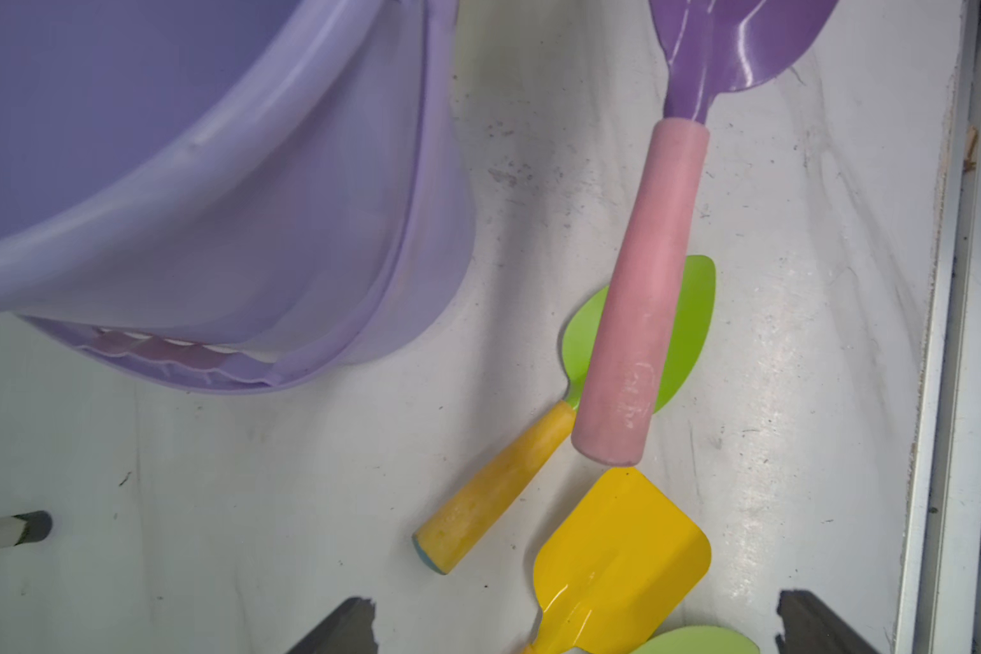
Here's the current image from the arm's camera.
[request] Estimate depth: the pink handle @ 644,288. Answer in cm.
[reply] Looks like 13.5 centimetres.
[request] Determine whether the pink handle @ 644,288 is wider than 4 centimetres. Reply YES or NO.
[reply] NO
